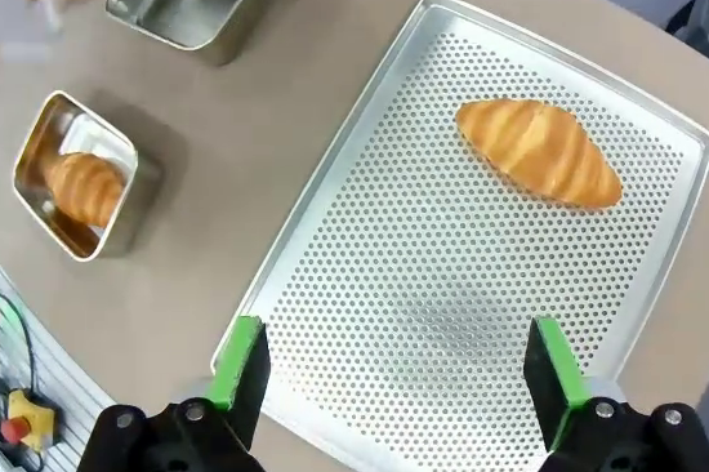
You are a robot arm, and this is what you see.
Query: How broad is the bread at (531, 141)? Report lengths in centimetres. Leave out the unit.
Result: 6.7
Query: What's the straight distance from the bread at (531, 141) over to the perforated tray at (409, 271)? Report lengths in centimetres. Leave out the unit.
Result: 14.4
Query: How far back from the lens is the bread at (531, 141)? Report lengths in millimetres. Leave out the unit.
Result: 335
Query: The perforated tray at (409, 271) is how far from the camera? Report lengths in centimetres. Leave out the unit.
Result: 38.0
